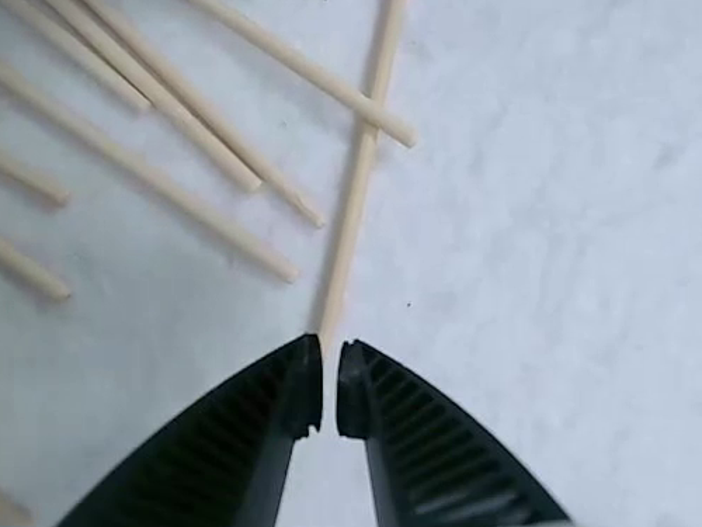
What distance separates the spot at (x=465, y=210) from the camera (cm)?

20 cm.

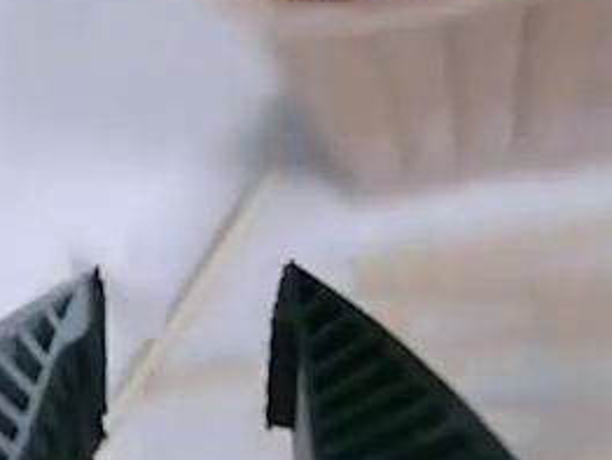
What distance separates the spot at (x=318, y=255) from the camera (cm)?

35 cm.

